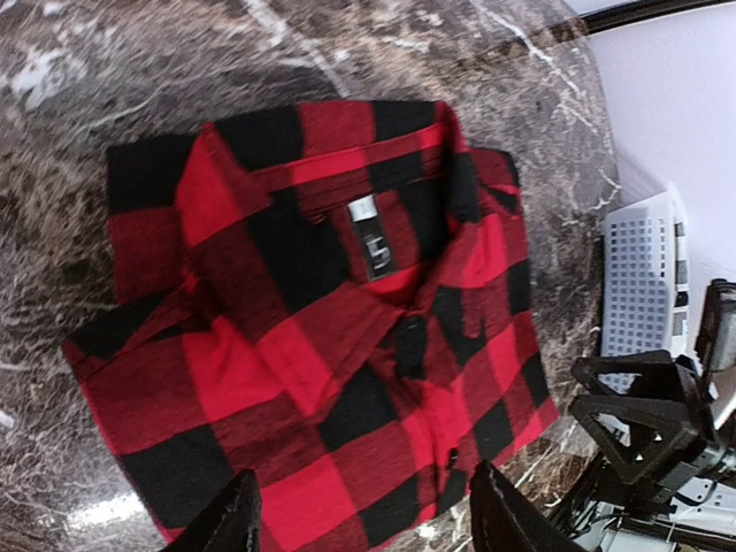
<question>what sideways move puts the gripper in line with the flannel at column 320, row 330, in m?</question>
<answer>0.017 m left</answer>
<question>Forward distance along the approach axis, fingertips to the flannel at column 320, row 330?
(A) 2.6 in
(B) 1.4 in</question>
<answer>A</answer>
